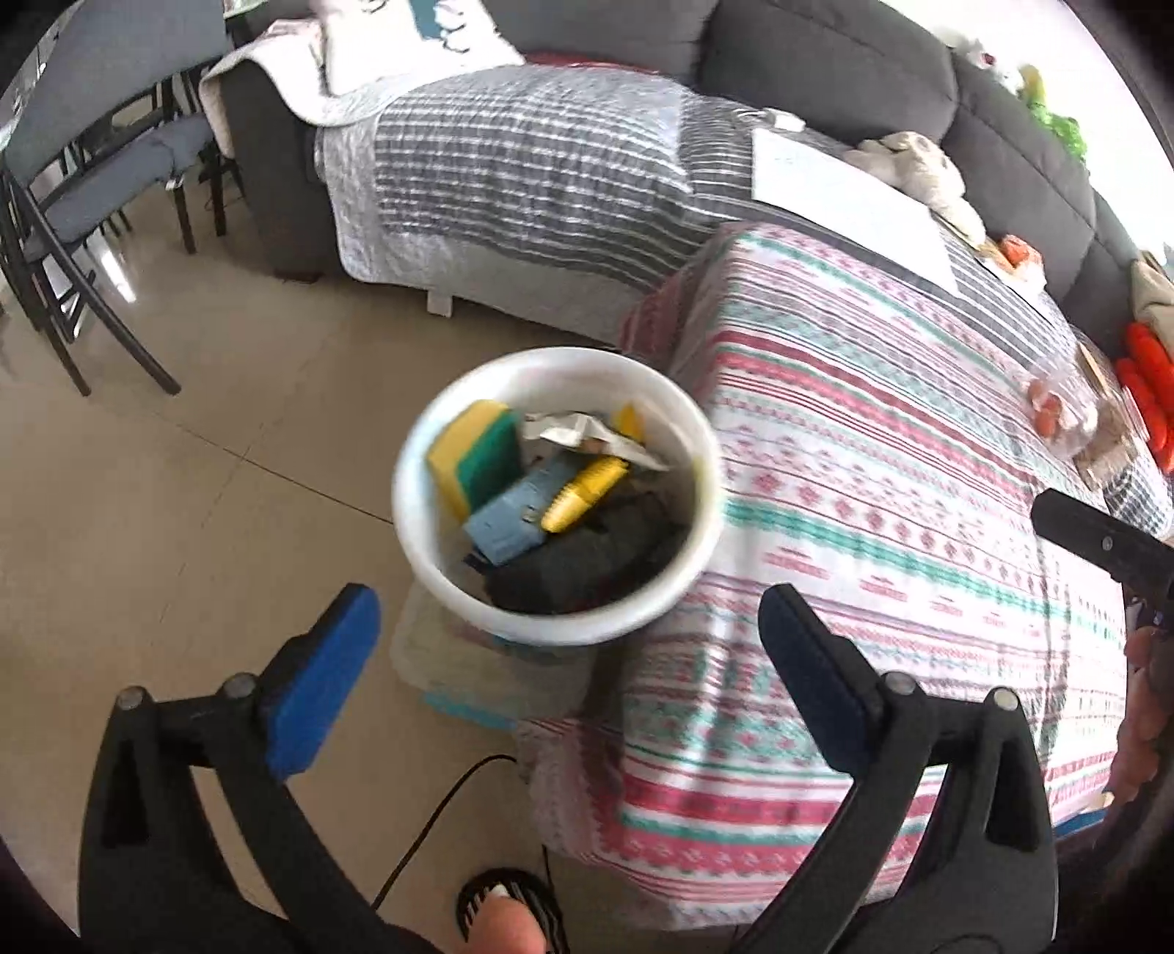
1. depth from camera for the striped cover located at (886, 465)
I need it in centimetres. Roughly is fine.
It's about 27 cm away.
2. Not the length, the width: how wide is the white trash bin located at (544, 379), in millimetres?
About 179 mm.
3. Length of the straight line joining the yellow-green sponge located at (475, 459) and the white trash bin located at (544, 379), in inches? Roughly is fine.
3 in or so.
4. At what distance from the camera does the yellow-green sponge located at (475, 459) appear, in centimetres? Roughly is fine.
That's 27 cm.
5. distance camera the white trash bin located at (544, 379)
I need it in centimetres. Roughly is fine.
That's 30 cm.
